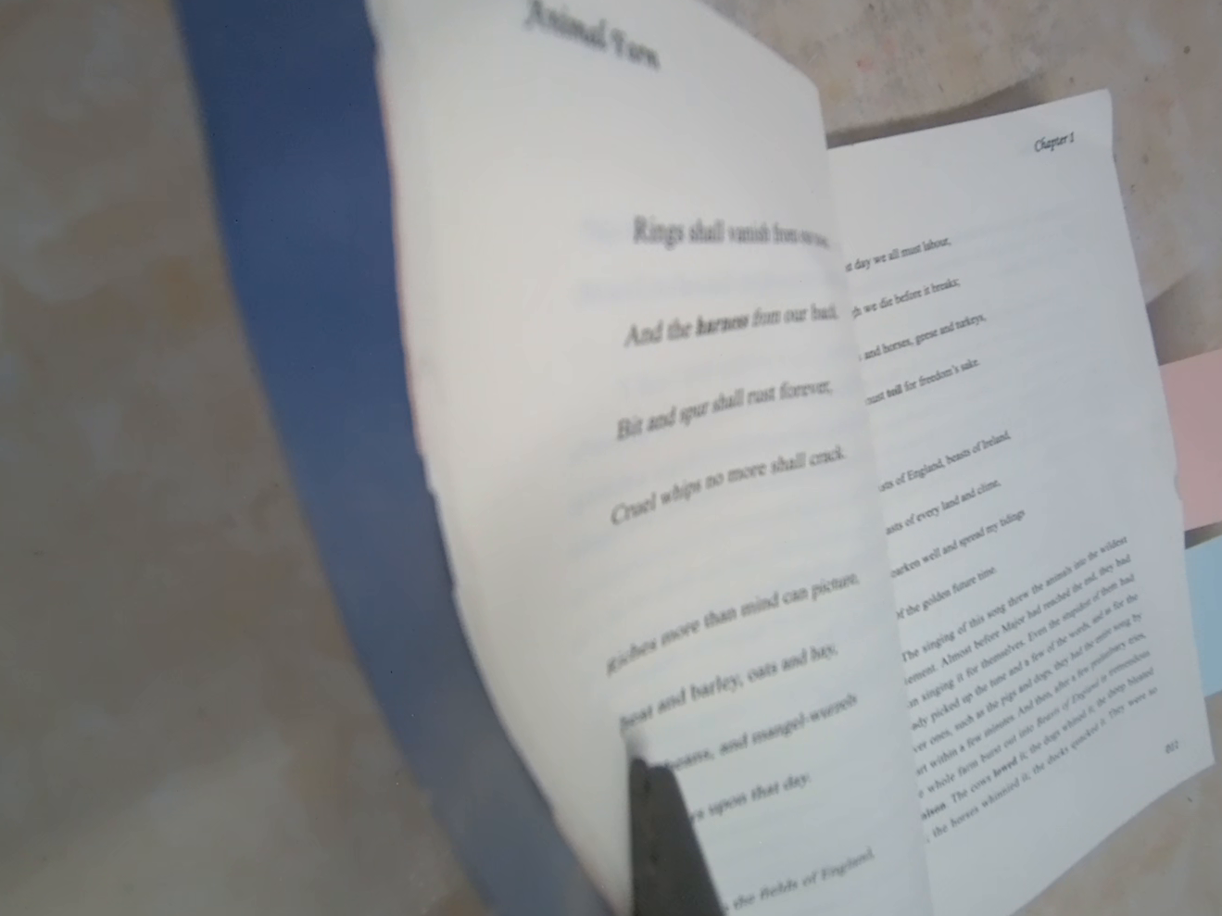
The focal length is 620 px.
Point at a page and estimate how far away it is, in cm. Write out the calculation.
Position in the image: (1017, 416)
Opposite edges: (975, 121), (1078, 856)
Apparent size = √((1078 − 975)² + (856 − 121)²) = 742 px
True size ≈ 21.4 cm
Distance from the camera = focal length × true size ÷ apparent size = 620 × 21.4 ÷ 742 = 17.9 cm
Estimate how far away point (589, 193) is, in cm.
8.2
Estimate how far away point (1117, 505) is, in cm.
19.5
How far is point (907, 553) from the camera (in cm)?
16.8
